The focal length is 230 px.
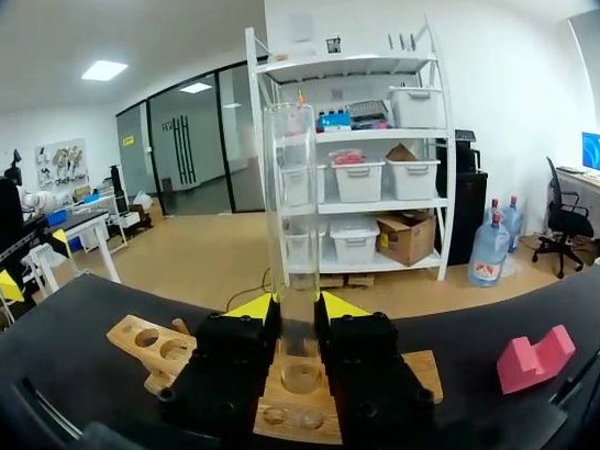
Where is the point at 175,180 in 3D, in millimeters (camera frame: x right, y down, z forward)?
(-2188, -749, 3603)

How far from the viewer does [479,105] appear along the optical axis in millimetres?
1255

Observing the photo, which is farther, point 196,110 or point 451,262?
point 196,110

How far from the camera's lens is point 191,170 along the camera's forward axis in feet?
11.44

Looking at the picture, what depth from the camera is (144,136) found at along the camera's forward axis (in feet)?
11.48

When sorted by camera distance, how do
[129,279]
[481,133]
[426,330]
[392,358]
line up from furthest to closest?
1. [129,279]
2. [481,133]
3. [426,330]
4. [392,358]

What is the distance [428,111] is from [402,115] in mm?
152

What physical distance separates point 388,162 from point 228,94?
2825 millimetres

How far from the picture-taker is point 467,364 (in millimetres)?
152

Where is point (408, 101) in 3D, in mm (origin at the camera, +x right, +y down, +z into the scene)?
(583, -660, 1024)

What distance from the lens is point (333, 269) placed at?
149.6 cm

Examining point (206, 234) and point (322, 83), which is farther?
point (206, 234)

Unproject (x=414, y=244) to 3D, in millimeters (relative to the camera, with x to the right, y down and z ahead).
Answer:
(702, 126, 1303)

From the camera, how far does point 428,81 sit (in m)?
1.32

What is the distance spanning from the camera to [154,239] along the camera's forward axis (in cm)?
279.2

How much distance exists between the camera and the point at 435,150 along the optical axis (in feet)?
4.99

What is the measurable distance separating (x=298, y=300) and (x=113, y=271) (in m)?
1.83

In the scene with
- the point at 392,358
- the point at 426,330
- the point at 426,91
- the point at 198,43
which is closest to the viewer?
the point at 392,358

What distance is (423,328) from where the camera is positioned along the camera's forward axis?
21.7 centimetres

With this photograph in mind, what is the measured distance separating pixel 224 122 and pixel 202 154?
0.64 metres

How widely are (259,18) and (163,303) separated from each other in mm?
3246

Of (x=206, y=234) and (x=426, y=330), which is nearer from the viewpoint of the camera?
(x=426, y=330)

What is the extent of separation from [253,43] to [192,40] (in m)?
2.44
